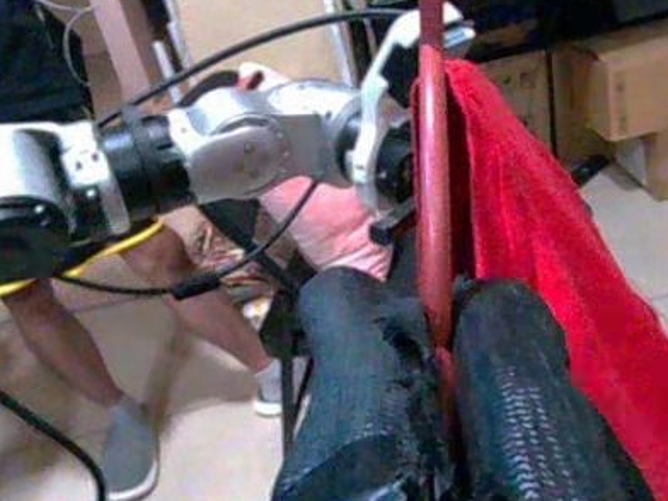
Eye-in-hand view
Input: What is the depth value of pixel [430, 345]?
A. 13.9 centimetres
B. 8.1 centimetres
Output: B
Input: How far is pixel [495, 459] away from pixel [558, 379], in cm?
Output: 1.2 centimetres
Input: how far past pixel [495, 459] is pixel [365, 304], depth-wise
A. 8.6 centimetres
B. 2.5 centimetres
C. 15.8 centimetres
D. 4.7 centimetres
Output: B
Input: Work out whether pixel [558, 379] or pixel [86, 198] is the more distant one.
A. pixel [558, 379]
B. pixel [86, 198]
Output: B
Input: Distance from pixel [500, 302] to pixel [365, 304]?
A. 1.7 centimetres
B. 3.0 centimetres
Output: A
Input: Depth to pixel [500, 302], please.
A. 14.4 centimetres
B. 4.9 centimetres
C. 8.3 centimetres
D. 2.8 centimetres
Output: C
